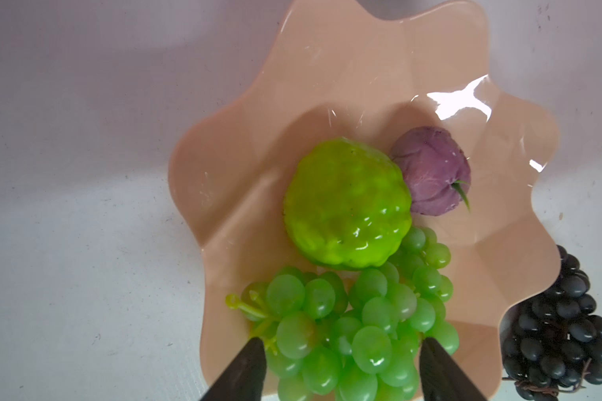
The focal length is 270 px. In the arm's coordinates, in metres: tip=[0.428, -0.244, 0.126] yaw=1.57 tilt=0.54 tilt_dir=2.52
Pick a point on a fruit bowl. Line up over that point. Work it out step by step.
Fruit bowl: pixel (330, 53)
Going straight down, the gripper lands at: (316, 318)
Gap right in the image ≈ 0.016 m
Gap up in the image ≈ 0.128 m
Image right, in the arm's axes = (cos(yaw), sin(yaw)) = (cos(1.57), sin(1.57)) = (0.001, 1.000)
Image up, in the arm's axes = (-sin(yaw), cos(yaw)) = (-1.000, 0.001)
Move = gap right × image right + gap up × image up = 0.016 × (0.001, 1.000) + 0.128 × (-1.000, 0.001) = (-0.128, 0.016) m
Goal = tip + move = (0.428, -0.244) + (-0.128, 0.016) = (0.300, -0.228) m
Length of the move = √((-0.128)² + 0.016²) = 0.129 m
Lined up before moving (within 0.02 m)? 0.129 ≥ 0.02, so no
